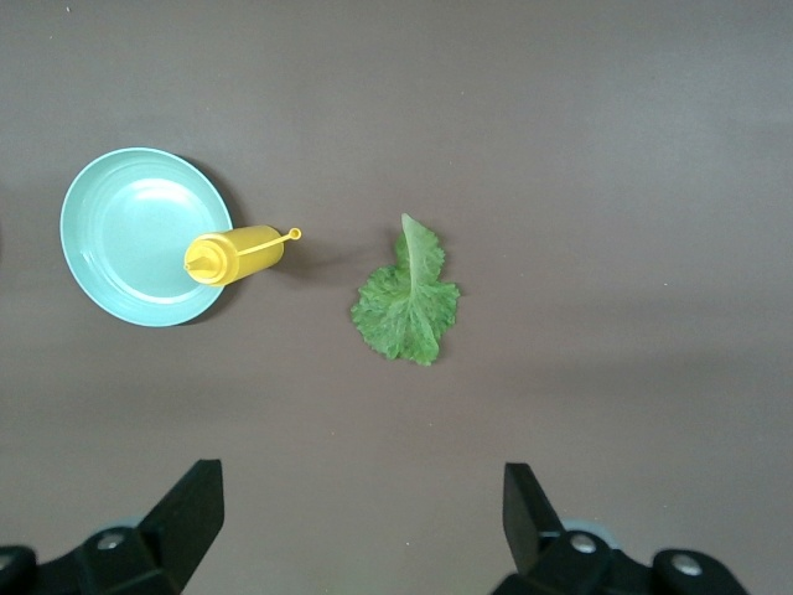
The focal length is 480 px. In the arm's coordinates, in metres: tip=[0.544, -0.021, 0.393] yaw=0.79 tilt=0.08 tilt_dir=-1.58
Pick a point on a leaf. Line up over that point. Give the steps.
Leaf: pixel (403, 312)
Going straight down, the gripper lands at: (406, 293)
Error right in the image ≈ -0.004 m
Error up in the image ≈ -0.022 m
Image right, in the arm's axes = (cos(yaw), sin(yaw)) = (cos(0.79), sin(0.79)) = (0.704, 0.710)
Image up, in the arm's axes = (-sin(yaw), cos(yaw)) = (-0.710, 0.704)
Move = error right × image right + error up × image up = -0.004 × (0.704, 0.710) + (-0.022) × (-0.710, 0.704) = (0.013, -0.018) m
Target = tip + move = (0.544, -0.021) + (0.013, -0.018) = (0.557, -0.039) m
Length of the move = √(0.013² + (-0.018)²) = 0.022 m
Lined up before moving (within 0.02 m)? 0.022 ≥ 0.02, so no
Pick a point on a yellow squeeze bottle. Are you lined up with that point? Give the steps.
Yellow squeeze bottle: pixel (224, 257)
Going straight down, the gripper lands at: (406, 293)
Error right in the image ≈ -0.148 m
Error up in the image ≈ 0.055 m
Image right, in the arm's axes = (cos(yaw), sin(yaw)) = (cos(0.79), sin(0.79)) = (0.704, 0.710)
Image up, in the arm's axes = (-sin(yaw), cos(yaw)) = (-0.710, 0.704)
Move = error right × image right + error up × image up = -0.148 × (0.704, 0.710) + 0.055 × (-0.710, 0.704) = (-0.143, -0.066) m
Target = tip + move = (0.544, -0.021) + (-0.143, -0.066) = (0.401, -0.087) m
Length of the move = √((-0.143)² + (-0.066)²) = 0.157 m
Lined up (within 0.02 m)? 0.157 ≥ 0.02, so no
